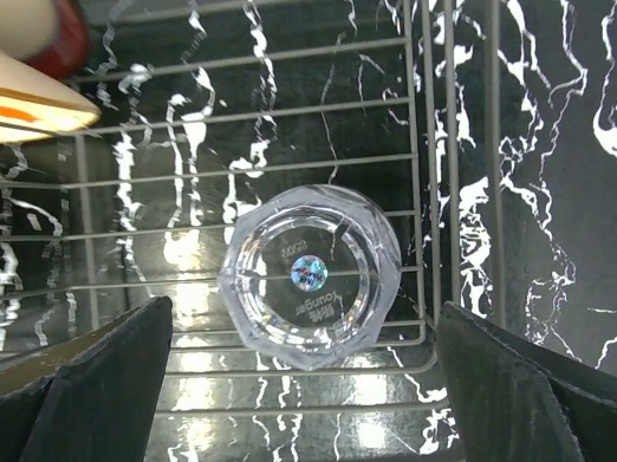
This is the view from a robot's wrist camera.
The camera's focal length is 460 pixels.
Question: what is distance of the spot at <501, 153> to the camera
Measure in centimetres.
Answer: approximately 26.6 centimetres

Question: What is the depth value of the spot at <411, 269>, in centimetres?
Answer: approximately 24.9 centimetres

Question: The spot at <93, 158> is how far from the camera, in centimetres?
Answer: approximately 29.2 centimetres

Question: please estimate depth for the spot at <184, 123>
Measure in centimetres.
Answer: approximately 28.3 centimetres

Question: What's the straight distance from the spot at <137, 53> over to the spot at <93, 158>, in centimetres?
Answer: approximately 7.0 centimetres

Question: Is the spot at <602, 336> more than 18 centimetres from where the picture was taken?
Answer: yes

